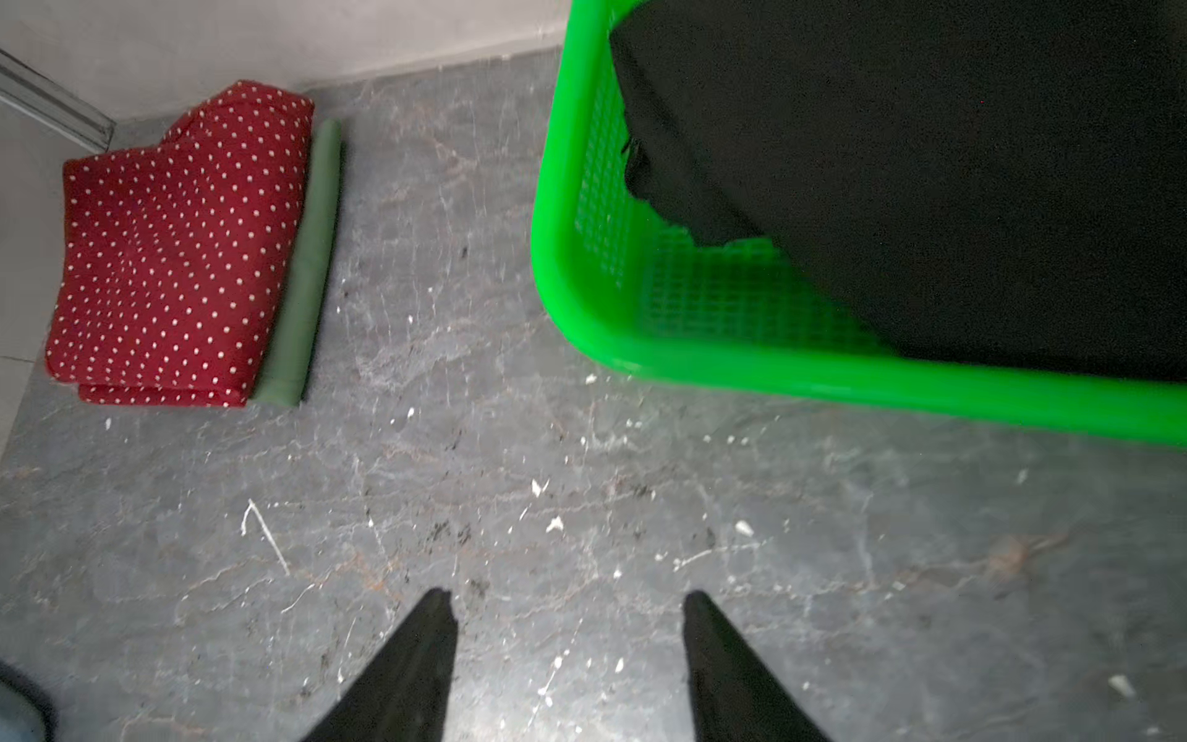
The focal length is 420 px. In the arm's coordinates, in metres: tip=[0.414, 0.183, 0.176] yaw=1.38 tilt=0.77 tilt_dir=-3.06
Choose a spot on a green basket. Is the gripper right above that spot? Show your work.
Green basket: pixel (834, 386)
Going straight down, the gripper lands at: (643, 540)
Gap right in the picture ≈ 0.081 m
Gap up in the picture ≈ 0.060 m
Picture right, in the arm's axes = (cos(yaw), sin(yaw)) = (cos(1.38), sin(1.38)) = (0.190, 0.982)
Picture up, in the arm's axes = (-sin(yaw), cos(yaw)) = (-0.982, 0.190)
Move = gap right · picture right + gap up · picture up = 0.081 · (0.190, 0.982) + 0.060 · (-0.982, 0.190) = (-0.044, 0.091) m
Goal = tip + move = (0.414, 0.183) + (-0.044, 0.091) = (0.370, 0.274) m
Distance to move = √((-0.044)² + 0.091²) = 0.101 m
Lined up (within 0.02 m)? 0.101 ≥ 0.02, so no
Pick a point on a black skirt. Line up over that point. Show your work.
Black skirt: pixel (932, 180)
Going straight down, the gripper lands at: (643, 540)
Gap right in the picture ≈ 0.118 m
Gap up in the picture ≈ 0.127 m
Picture right, in the arm's axes = (cos(yaw), sin(yaw)) = (cos(1.38), sin(1.38)) = (0.190, 0.982)
Picture up, in the arm's axes = (-sin(yaw), cos(yaw)) = (-0.982, 0.190)
Move = gap right · picture right + gap up · picture up = 0.118 · (0.190, 0.982) + 0.127 · (-0.982, 0.190) = (-0.102, 0.140) m
Goal = tip + move = (0.414, 0.183) + (-0.102, 0.140) = (0.312, 0.323) m
Distance to move = √((-0.102)² + 0.140²) = 0.173 m
Lined up already (within 0.02 m)? 0.173 ≥ 0.02, so no
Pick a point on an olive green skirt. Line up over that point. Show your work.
Olive green skirt: pixel (302, 276)
Going straight down, the gripper lands at: (643, 540)
Gap right in the picture ≈ -0.257 m
Gap up in the picture ≈ 0.176 m
Picture right, in the arm's axes = (cos(yaw), sin(yaw)) = (cos(1.38), sin(1.38)) = (0.190, 0.982)
Picture up, in the arm's axes = (-sin(yaw), cos(yaw)) = (-0.982, 0.190)
Move = gap right · picture right + gap up · picture up = -0.257 · (0.190, 0.982) + 0.176 · (-0.982, 0.190) = (-0.222, -0.219) m
Goal = tip + move = (0.414, 0.183) + (-0.222, -0.219) = (0.192, -0.036) m
Distance to move = √((-0.222)² + (-0.219)²) = 0.312 m
Lined up already (within 0.02 m)? 0.312 ≥ 0.02, so no
